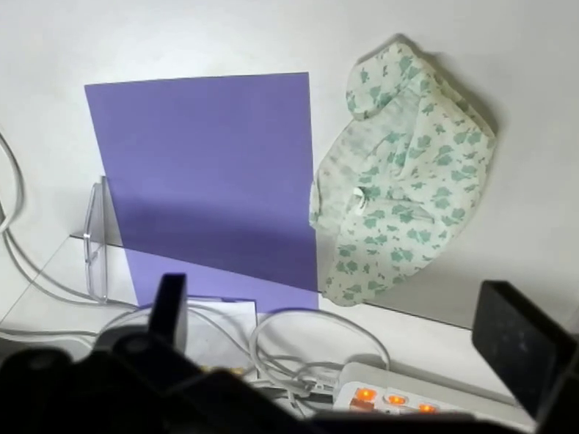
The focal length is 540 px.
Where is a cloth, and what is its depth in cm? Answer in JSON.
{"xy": [401, 173], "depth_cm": 56.5}
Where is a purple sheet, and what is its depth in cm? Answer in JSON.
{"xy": [202, 136], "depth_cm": 62.9}
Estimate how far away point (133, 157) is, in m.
0.660
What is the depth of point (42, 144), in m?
0.672
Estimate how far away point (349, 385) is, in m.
0.726
